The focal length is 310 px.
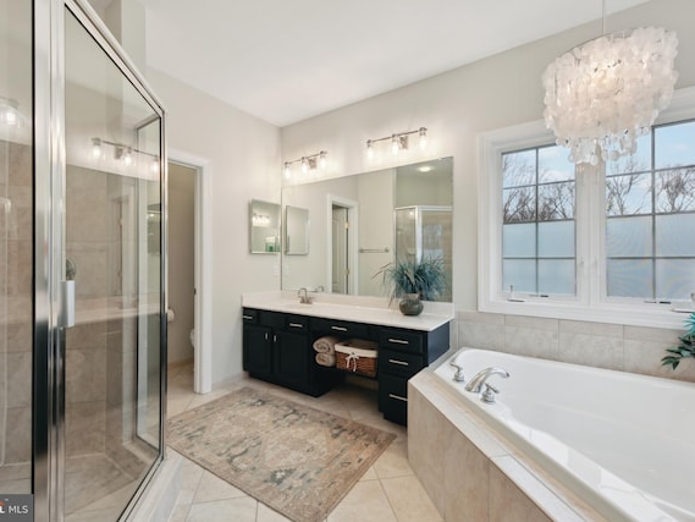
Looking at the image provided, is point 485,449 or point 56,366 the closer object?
point 56,366

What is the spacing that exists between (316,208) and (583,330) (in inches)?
99.0

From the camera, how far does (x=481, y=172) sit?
2.44m

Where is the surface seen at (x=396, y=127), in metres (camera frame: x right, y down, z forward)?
(0.45, -1.23, 2.87)

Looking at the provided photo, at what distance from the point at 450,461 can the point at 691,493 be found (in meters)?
1.05

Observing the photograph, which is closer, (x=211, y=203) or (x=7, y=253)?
(x=7, y=253)

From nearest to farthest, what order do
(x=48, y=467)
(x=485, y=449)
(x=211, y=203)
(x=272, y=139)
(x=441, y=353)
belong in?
1. (x=48, y=467)
2. (x=485, y=449)
3. (x=441, y=353)
4. (x=211, y=203)
5. (x=272, y=139)

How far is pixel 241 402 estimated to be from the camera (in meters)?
2.62

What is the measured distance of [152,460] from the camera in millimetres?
1628

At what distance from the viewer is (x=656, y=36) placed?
1368mm

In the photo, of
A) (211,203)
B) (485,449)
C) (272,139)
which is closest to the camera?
(485,449)

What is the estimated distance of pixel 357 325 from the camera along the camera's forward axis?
2462mm

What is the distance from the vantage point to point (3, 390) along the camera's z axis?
1436 millimetres

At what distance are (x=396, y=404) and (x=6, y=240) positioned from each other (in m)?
2.36

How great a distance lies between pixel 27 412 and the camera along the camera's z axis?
3.78 feet

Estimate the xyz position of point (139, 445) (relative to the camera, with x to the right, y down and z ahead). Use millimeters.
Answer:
(-1144, 1013, 1678)

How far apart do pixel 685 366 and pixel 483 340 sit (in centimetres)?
107

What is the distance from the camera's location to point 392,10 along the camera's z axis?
195 centimetres

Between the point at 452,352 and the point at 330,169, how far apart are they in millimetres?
2144

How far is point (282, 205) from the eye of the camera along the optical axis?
143 inches

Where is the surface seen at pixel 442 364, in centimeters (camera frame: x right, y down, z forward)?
(64, 70, 211)

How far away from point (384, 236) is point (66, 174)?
2.27m

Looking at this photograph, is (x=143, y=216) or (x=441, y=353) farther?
(x=441, y=353)
